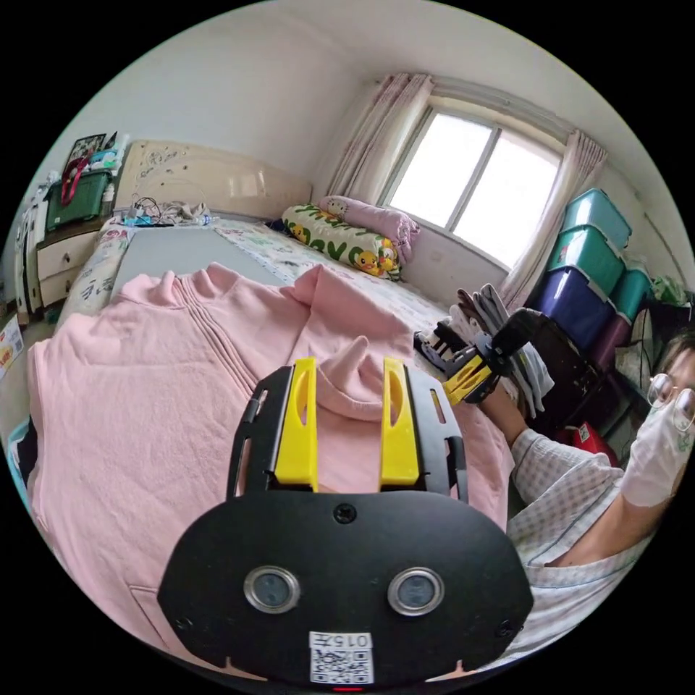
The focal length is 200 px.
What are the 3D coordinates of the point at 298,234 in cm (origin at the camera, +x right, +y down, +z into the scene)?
(-66.5, -154.8, 234.7)

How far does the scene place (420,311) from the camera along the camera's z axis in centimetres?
165.4

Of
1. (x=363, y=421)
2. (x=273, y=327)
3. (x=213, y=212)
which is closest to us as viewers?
(x=363, y=421)

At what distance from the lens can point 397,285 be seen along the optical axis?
7.780ft

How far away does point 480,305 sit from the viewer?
2.678 ft

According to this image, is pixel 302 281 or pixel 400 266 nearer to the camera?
pixel 302 281

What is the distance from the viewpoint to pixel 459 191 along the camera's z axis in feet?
7.573

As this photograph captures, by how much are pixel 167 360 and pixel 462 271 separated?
10.343ft

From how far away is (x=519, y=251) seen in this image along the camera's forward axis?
2103 millimetres

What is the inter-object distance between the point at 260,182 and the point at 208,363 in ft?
11.782

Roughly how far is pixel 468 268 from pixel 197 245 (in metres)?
3.089

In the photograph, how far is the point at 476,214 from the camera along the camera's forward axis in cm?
230.1

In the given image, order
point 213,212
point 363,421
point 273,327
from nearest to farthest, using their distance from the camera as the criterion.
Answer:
point 363,421
point 273,327
point 213,212

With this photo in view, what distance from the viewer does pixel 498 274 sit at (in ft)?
7.341

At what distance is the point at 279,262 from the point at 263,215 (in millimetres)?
2491

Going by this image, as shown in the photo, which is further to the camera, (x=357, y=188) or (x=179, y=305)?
(x=357, y=188)

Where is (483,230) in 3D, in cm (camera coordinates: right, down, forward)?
(202.4, -184.5, 231.9)

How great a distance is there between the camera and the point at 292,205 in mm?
3045

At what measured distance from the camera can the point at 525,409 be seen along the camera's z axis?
0.720 metres

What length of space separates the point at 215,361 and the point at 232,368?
0.149ft

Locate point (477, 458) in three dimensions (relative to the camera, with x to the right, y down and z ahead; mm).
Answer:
(341, 279, 434)

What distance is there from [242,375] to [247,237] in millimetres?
1925
